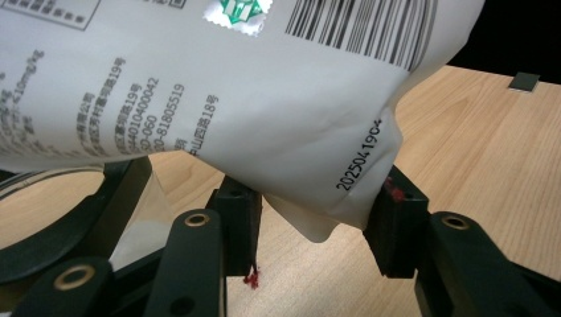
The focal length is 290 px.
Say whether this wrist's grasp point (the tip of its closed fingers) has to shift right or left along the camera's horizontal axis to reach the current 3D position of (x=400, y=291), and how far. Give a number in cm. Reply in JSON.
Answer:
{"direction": "right", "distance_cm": 5.0}

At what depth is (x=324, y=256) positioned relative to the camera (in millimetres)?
162

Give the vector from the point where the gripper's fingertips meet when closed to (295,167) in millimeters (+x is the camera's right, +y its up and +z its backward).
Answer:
(-7, 5, 50)

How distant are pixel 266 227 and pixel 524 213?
0.533ft

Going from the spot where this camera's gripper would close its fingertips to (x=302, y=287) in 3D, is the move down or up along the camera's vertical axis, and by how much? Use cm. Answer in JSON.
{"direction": "down", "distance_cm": 6.1}

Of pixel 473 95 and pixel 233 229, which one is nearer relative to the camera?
pixel 233 229

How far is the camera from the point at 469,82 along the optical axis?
0.32m

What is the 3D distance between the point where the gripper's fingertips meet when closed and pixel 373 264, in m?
0.08

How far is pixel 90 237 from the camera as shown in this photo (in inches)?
3.34

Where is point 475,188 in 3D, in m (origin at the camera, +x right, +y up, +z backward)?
(0.136, -0.021, -0.197)

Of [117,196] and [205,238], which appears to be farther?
[117,196]

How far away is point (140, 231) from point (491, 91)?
35.9 cm

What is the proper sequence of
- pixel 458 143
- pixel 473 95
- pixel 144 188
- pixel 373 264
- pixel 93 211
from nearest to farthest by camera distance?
pixel 93 211 < pixel 144 188 < pixel 373 264 < pixel 458 143 < pixel 473 95

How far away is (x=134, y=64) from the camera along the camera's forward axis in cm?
6.9

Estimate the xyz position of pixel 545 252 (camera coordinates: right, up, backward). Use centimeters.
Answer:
(14.6, -5.2, -15.6)

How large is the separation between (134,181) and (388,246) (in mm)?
93

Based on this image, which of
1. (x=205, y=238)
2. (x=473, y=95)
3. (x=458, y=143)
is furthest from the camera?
(x=473, y=95)

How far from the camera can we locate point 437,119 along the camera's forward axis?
0.885 feet

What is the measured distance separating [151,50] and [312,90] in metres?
0.04

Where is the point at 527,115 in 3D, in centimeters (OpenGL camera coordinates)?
(23.1, 4.0, -26.5)

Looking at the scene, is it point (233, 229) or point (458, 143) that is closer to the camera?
point (233, 229)

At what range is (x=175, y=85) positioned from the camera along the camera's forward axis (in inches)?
2.56

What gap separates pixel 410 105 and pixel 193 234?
288 millimetres

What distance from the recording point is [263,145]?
0.06 meters

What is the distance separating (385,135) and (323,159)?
15mm

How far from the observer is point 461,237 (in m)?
0.06

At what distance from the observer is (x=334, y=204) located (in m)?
0.07
